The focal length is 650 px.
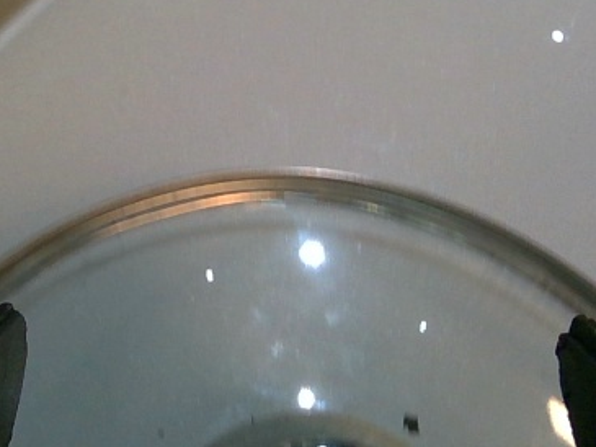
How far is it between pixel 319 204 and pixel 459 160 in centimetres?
6.0

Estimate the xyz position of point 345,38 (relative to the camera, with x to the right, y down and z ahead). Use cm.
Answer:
(2.1, -8.3, 29.4)

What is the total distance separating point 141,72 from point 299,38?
73 millimetres

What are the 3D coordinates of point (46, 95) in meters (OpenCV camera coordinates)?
(-0.103, -0.053, 0.257)

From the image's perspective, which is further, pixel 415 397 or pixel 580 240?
pixel 580 240

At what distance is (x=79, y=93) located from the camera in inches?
10.20

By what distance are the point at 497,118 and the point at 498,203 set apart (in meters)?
0.048

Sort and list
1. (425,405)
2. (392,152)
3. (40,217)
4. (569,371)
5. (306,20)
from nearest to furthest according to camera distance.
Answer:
(569,371) → (425,405) → (40,217) → (392,152) → (306,20)

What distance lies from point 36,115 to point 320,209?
0.120 m

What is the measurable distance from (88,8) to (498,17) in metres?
0.191

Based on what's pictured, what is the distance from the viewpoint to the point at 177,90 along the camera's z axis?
10.42 inches

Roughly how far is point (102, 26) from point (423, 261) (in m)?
0.176

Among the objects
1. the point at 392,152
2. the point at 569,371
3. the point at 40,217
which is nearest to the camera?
the point at 569,371

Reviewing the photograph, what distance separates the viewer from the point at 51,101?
0.255 meters

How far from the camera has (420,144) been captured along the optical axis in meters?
0.256

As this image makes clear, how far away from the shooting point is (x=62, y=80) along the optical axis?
263 millimetres

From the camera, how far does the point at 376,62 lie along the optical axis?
286mm

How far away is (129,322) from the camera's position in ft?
0.669

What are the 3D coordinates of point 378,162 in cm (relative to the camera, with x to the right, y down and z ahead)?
(2.9, -2.3, 24.7)

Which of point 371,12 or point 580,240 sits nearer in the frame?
point 580,240

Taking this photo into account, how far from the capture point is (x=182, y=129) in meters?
0.251

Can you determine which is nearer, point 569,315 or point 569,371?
point 569,371

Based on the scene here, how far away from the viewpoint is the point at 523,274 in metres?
0.216
